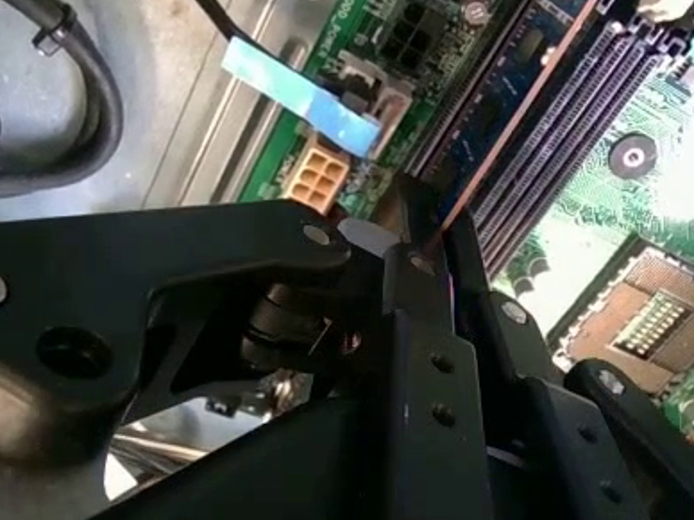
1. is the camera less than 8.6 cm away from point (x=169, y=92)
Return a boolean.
false
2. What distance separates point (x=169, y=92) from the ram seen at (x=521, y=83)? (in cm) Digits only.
8.8
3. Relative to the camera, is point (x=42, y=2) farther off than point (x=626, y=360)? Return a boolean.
false
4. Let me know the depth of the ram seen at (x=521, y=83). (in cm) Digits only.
15.1
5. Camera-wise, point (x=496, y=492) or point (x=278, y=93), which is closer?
point (x=496, y=492)
